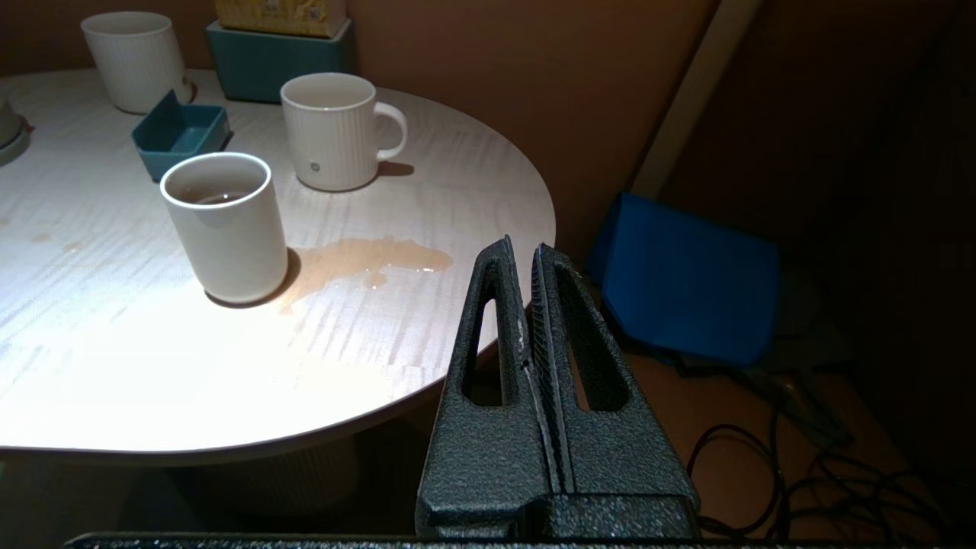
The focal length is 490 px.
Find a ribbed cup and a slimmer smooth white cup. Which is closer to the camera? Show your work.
Ribbed cup: pixel (332, 129), depth ≈ 47.7 cm
Slimmer smooth white cup: pixel (226, 229), depth ≈ 33.8 cm
Compare the depths: 33.8 < 47.7
Closer to the camera: slimmer smooth white cup
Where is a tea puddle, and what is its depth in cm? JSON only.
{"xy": [365, 258], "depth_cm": 45.3}
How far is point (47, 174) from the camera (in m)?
0.50
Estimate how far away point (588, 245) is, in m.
1.01
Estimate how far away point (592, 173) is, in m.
0.89
